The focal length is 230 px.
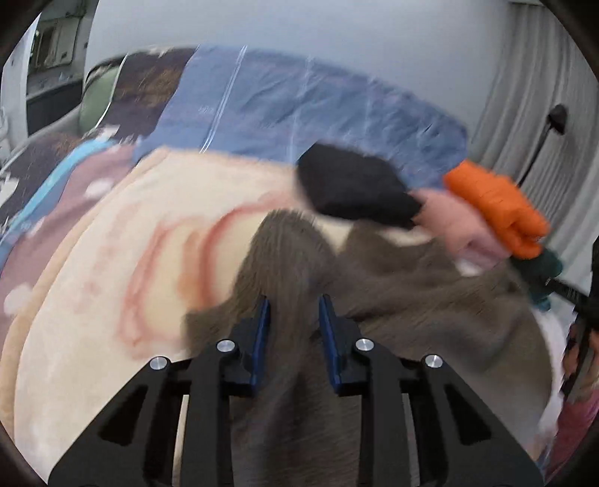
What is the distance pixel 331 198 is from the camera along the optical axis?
0.403 meters

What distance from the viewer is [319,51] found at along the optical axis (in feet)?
2.676

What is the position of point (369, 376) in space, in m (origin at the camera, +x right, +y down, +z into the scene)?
(0.022, 0.040, 0.061)

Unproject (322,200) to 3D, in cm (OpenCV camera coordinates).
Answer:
(4.6, -8.0, 40.9)

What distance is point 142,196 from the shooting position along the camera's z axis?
35.2 cm

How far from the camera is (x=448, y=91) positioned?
3.097ft

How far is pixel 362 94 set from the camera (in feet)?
2.867

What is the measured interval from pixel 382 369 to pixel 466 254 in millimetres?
478

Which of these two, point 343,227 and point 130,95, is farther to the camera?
point 130,95

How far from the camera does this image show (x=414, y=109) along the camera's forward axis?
0.924 m

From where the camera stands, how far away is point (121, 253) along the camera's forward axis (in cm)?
24.2

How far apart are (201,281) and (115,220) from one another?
0.701ft

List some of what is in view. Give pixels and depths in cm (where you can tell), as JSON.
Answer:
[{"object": "brown fleece garment", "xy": [412, 300]}, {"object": "cream blanket", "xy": [130, 262], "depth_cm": 23.4}, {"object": "blue quilt", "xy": [300, 105], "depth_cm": 83.9}]

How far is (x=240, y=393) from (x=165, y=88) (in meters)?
1.138

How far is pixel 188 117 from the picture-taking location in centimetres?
71.3

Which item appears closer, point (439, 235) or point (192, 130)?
point (439, 235)

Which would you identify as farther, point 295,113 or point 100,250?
point 295,113

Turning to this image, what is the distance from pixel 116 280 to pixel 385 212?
0.444 meters
